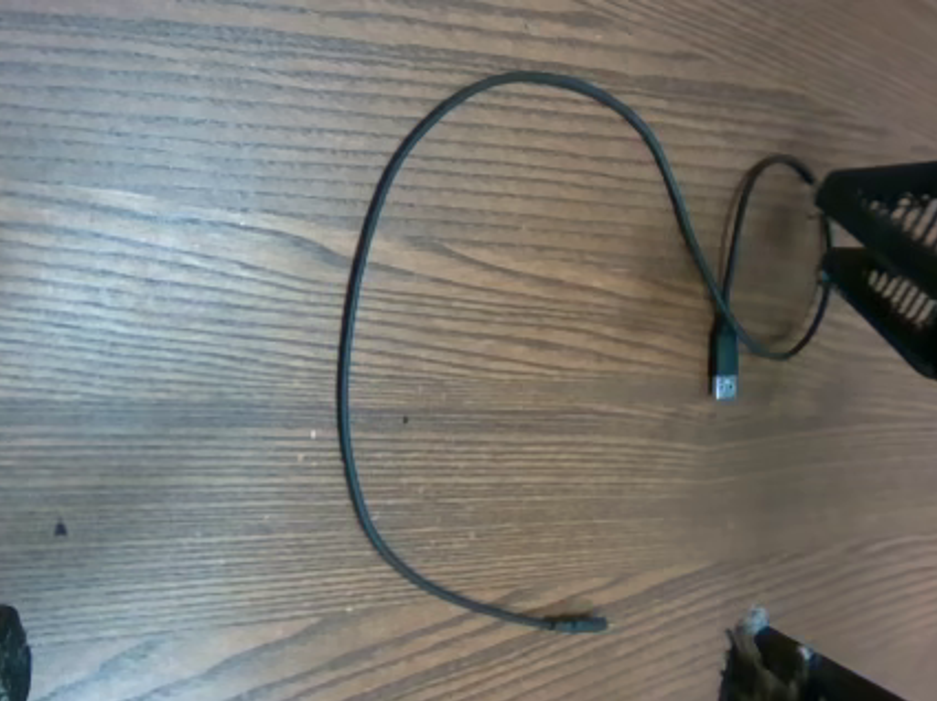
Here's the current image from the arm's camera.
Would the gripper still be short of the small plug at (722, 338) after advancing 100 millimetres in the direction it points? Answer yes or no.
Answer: Yes
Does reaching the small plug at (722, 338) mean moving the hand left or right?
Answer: Should be right.
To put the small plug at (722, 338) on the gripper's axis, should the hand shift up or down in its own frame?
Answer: You'd move down.
